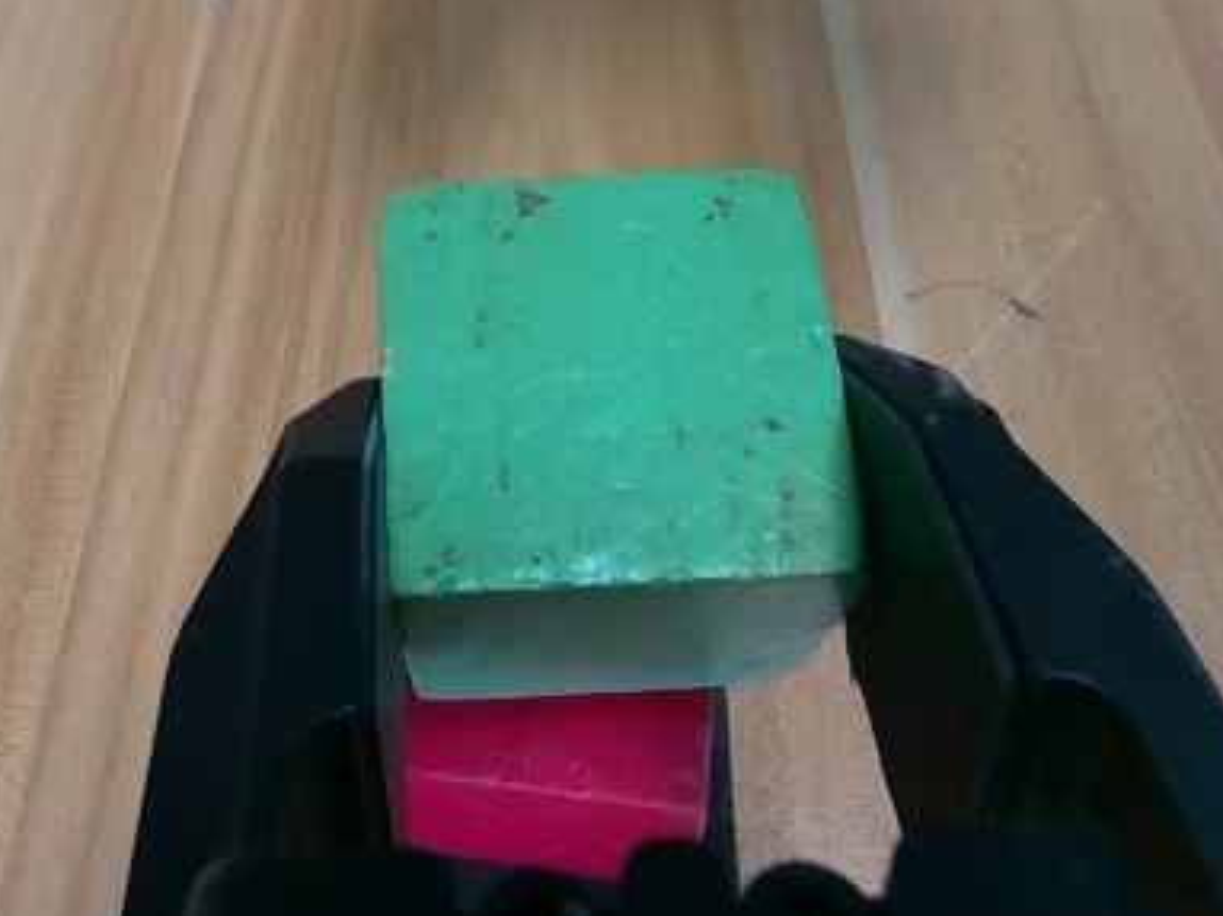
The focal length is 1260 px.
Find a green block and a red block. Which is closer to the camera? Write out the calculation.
Green block: at (624, 515), depth ≈ 11.0 cm
Red block: at (518, 780), depth ≈ 14.3 cm
Depths: 11.0 < 14.3
Answer: green block
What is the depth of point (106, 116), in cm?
27.0
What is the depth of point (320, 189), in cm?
25.2
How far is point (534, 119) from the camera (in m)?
0.26
